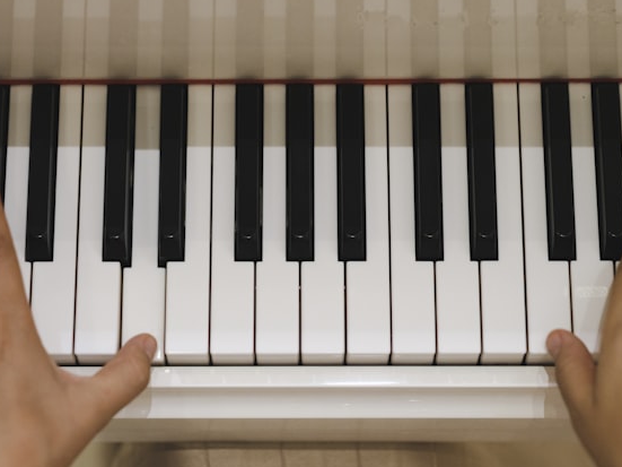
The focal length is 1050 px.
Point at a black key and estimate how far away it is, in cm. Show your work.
Position in the image: (172, 175)
Edge pixels: (165, 266), (174, 85)
Size in pixels = √((174 − 165)² + (266 − 85)²) = 181 px
Physical size ≈ 9.6 cm
Depth = focal length × physical size / size in pixels = 1050 × 9.6 / 181 = 55.7 cm
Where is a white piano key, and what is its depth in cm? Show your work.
Position in the image: (535, 235)
Edge pixels: (528, 84), (546, 362)
Size in pixels = √((546 − 528)² + (362 − 84)²) = 279 px
Physical size ≈ 14.7 cm
Depth = focal length × physical size / size in pixels = 1050 × 14.7 / 279 = 55.3 cm
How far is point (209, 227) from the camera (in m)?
0.554
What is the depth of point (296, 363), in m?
0.551
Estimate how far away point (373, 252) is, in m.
0.552
